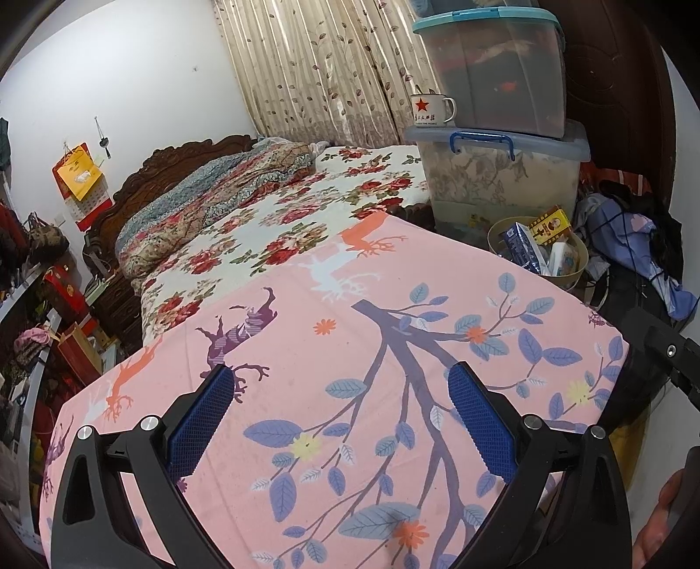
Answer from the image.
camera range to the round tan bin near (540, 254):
386 millimetres.
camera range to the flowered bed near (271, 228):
977 millimetres.
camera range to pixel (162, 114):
1490 millimetres.
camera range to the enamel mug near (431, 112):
511 millimetres.
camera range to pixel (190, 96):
1576 millimetres.
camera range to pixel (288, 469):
227 millimetres.
